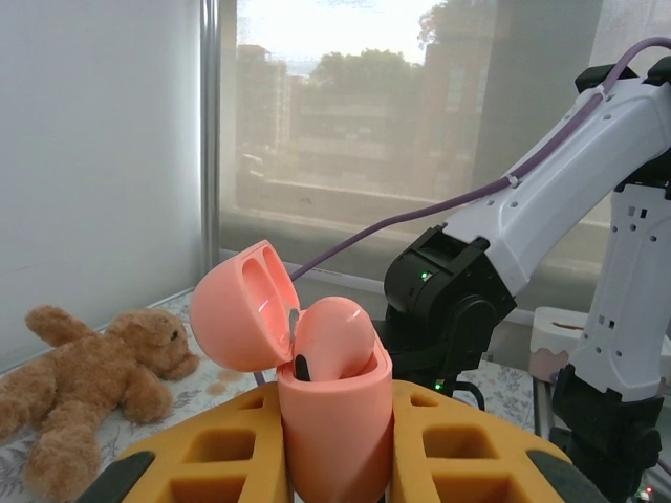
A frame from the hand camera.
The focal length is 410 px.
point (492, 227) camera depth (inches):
11.3
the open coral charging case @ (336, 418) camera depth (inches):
2.6
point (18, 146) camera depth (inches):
23.9
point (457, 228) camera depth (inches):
12.2
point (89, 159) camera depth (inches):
28.0
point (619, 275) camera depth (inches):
14.5
